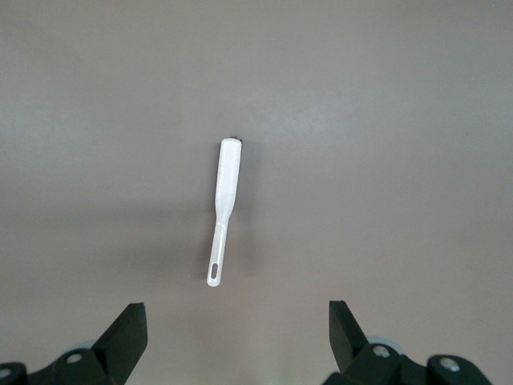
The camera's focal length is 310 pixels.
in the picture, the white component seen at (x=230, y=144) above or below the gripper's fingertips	above
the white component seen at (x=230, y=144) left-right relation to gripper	left
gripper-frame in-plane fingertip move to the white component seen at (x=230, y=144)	left: 0.037 m / up: 0.102 m
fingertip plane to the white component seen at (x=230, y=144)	0.429 m
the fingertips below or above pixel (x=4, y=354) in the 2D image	above
